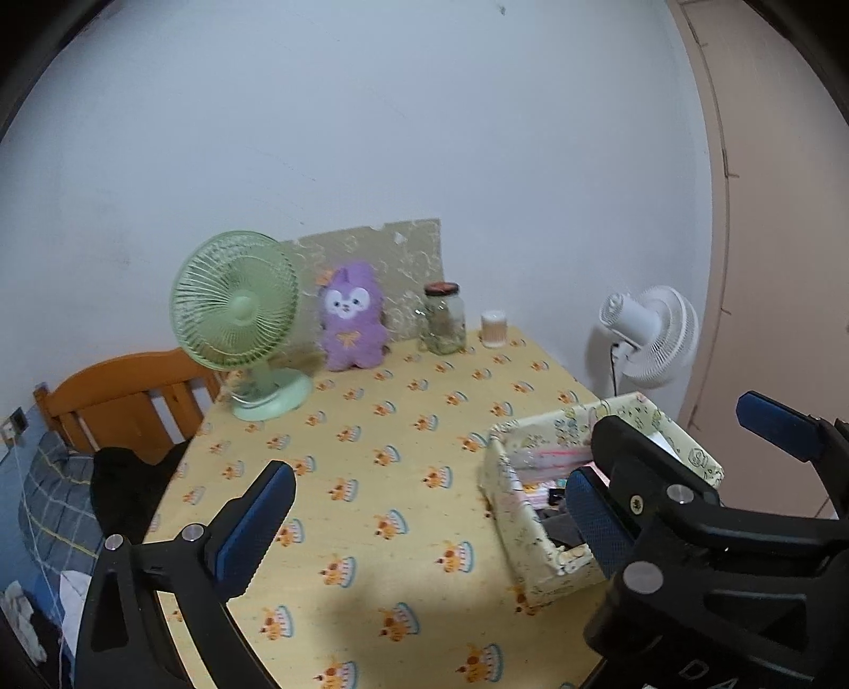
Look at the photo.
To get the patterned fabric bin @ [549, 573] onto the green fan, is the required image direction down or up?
up
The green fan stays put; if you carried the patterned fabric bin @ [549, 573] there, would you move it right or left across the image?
left
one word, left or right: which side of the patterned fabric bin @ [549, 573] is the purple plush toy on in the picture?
left
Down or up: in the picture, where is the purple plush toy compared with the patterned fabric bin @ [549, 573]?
up
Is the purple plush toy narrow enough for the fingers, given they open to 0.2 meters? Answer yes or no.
yes
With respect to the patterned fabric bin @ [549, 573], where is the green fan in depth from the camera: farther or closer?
farther
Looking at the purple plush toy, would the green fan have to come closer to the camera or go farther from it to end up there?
farther
